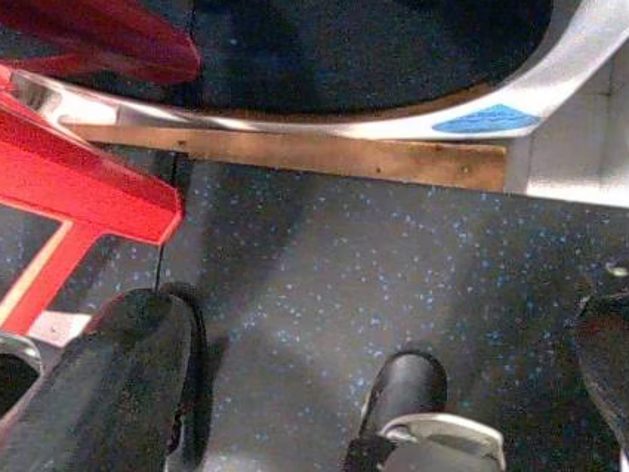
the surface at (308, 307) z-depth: 62 centimeters
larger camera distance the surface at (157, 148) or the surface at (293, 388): the surface at (157, 148)
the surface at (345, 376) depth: 61 centimeters
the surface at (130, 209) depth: 57 centimeters
